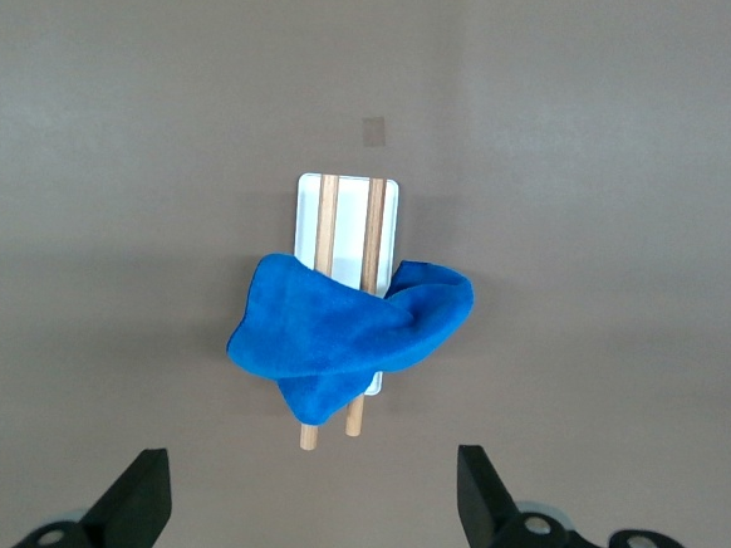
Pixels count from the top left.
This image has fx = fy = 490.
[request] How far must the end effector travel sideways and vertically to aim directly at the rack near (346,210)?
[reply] right: 0.4 inches; up: 3.7 inches
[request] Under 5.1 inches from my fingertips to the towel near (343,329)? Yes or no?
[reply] no
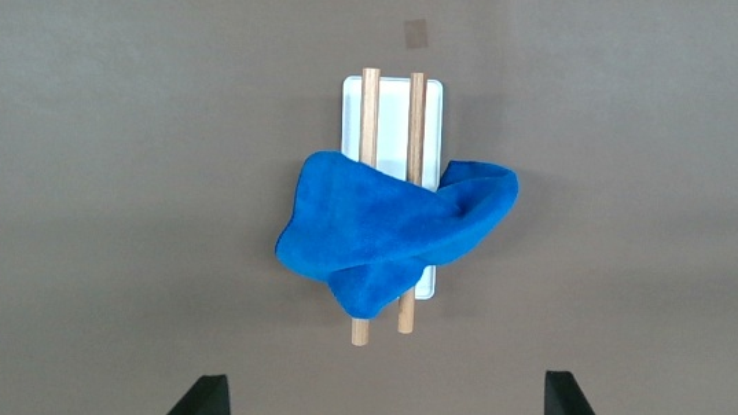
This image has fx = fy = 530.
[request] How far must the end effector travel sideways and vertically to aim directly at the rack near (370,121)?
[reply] left: 1.3 inches; up: 3.4 inches
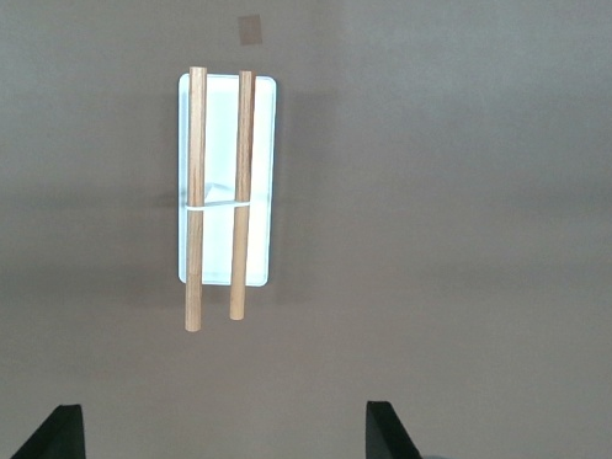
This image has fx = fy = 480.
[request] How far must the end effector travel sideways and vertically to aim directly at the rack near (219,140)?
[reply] left: 1.2 inches; up: 5.1 inches
